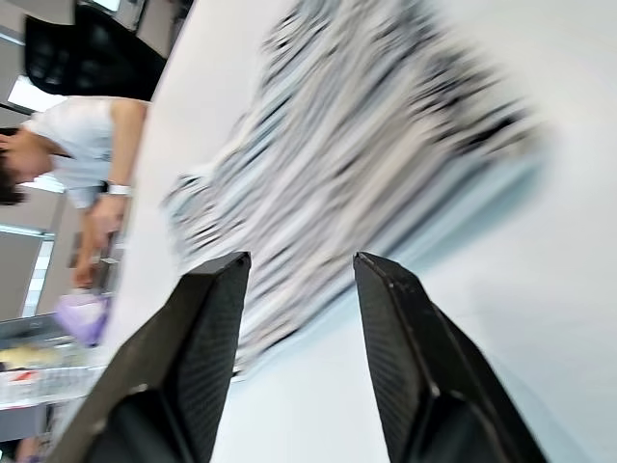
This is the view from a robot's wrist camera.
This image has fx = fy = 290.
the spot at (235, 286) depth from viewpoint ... 3.3 inches
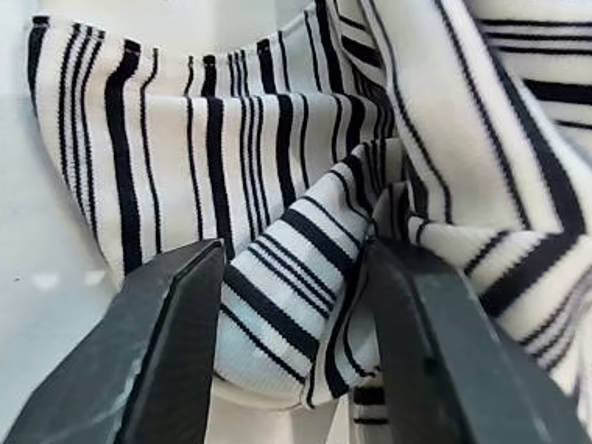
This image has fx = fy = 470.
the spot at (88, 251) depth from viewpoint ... 4.1 inches
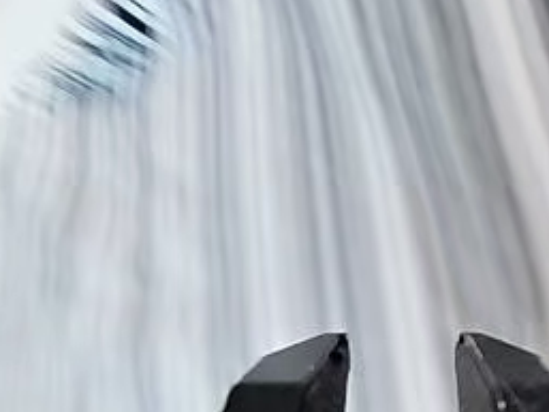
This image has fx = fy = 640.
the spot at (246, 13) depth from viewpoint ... 9.6 inches
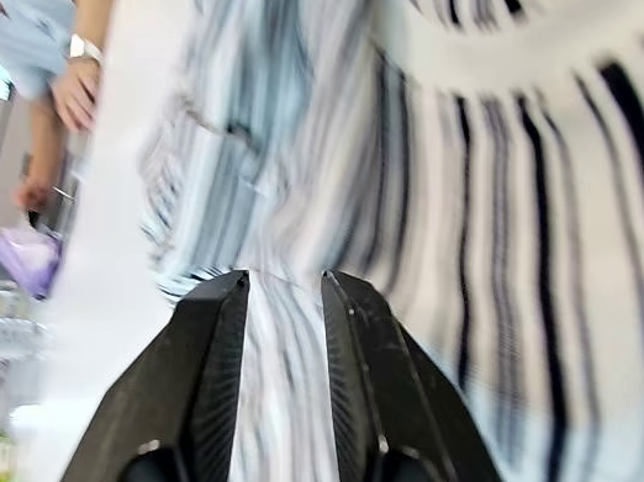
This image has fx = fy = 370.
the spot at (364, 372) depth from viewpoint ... 2.4 inches
